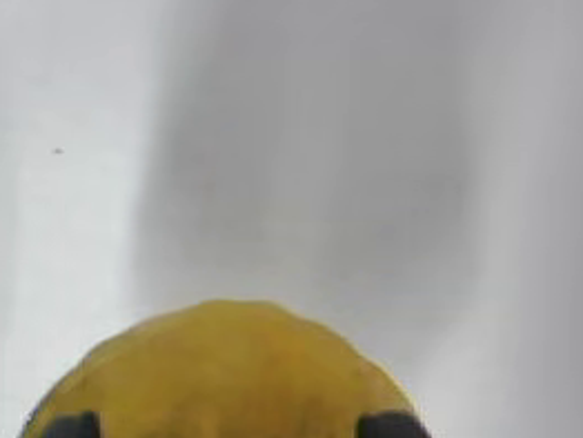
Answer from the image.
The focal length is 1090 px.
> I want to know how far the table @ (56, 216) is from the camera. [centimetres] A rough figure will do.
22
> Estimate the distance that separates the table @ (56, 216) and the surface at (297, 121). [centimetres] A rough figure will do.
5
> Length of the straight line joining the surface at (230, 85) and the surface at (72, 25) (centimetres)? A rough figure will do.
3
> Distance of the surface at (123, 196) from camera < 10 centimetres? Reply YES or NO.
NO
